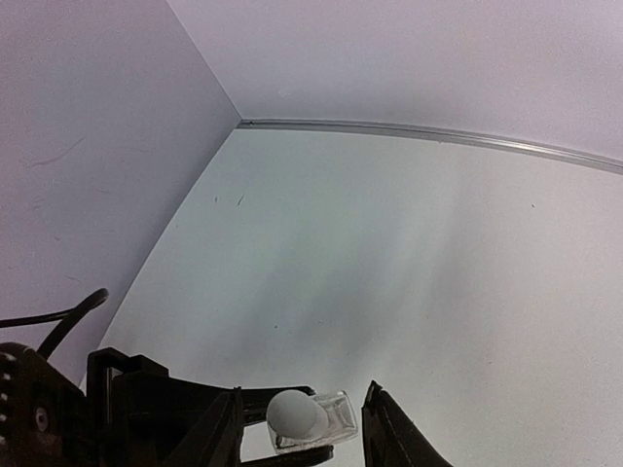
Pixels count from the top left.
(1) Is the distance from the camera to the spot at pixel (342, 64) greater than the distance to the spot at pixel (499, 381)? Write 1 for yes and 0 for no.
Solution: 1
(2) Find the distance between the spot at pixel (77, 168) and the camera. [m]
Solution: 0.489 m
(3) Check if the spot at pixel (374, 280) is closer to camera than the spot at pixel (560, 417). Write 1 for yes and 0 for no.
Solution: 0
